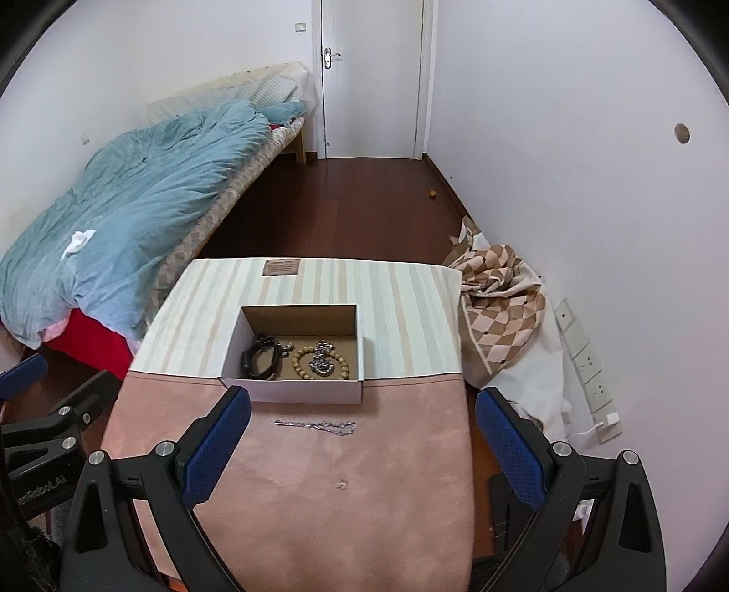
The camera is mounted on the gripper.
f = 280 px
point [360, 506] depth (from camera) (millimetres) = 269
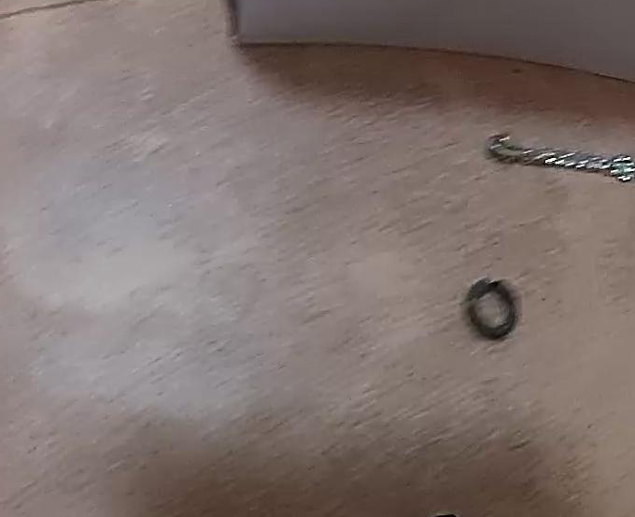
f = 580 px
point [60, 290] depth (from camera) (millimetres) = 116
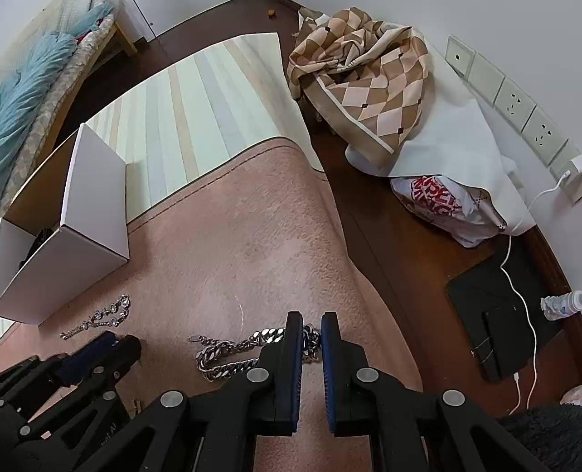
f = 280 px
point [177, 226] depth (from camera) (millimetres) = 194
